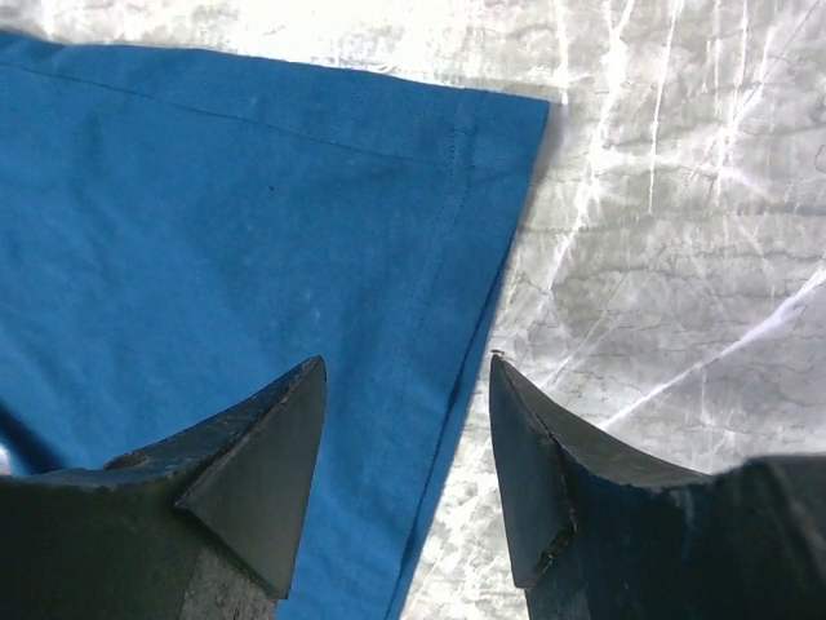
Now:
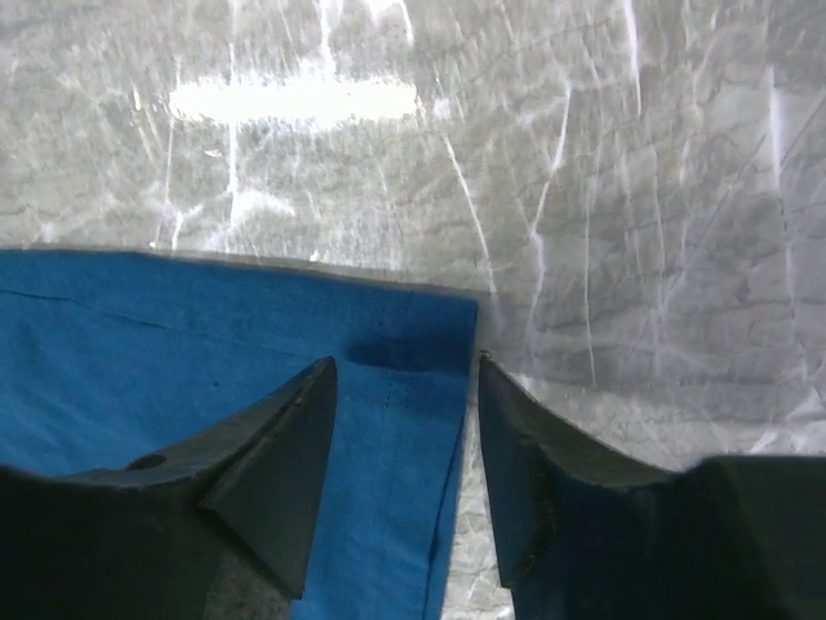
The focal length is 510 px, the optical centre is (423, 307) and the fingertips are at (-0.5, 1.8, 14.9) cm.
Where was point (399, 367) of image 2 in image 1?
[457, 180]
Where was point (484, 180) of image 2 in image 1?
out of view
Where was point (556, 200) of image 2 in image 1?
[644, 5]
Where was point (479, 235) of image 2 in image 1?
[561, 41]
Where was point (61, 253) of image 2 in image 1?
[141, 47]
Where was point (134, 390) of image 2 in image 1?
[188, 190]
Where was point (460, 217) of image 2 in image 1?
[545, 20]
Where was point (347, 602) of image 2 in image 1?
[356, 453]
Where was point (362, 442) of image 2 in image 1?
[403, 265]
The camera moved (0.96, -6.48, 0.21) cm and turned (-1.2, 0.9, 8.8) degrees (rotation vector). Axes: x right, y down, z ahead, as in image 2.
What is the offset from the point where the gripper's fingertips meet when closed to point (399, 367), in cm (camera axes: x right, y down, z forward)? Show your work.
Same point in image 1: (457, 180)
Lens distortion: small
Corrected for the turn = (457, 180) rotated by (1.2, -0.9, -8.8) degrees = (428, 166)
Disparity in y = 166 − 367 = -201 px
Pixels from centre = 166 − 307 = -141 px
Depth = (focal length × move down − pixels from centre × move ahead) / disparity = (510 × (-6.48) − (-141) × 0.21) / (-201) = (-3304.8 − (-29.61)) / (-201) = -3275.19 / (-201) = 16.3 cm
Right of the camera = (x − centre x) × depth / focal length = (399 − 423) × 16.3 / 510 = -0.8 cm
Down from the camera = (y − centre y) × depth / focal length = (367 − 307) × 16.3 / 510 = 1.9 cm
Offset = (right, down, depth) − fingertips = (-0.8, 1.9, 16.3) − (-0.5, 1.8, 14.9) = (-0.3, 0.1, 1.4) cm
Between the fingers? maybe
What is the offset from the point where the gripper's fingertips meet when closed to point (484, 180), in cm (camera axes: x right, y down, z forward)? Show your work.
Same point in image 1: out of view, so can't triangulate
Depth by eye ≈ 13.6 cm
Right of the camera = (x − centre x) × depth / focal length = (484 − 423) × 13.6 / 510 = 1.6 cm
Down from the camera = (y − centre y) × depth / focal length = (180 − 307) × 13.6 / 510 = -3.4 cm
Offset = (right, down, depth) − fingertips = (1.6, -3.4, 13.6) − (-0.5, 1.8, 14.9) = (2.1, -5.2, -1.3) cm
Between the fingers? no
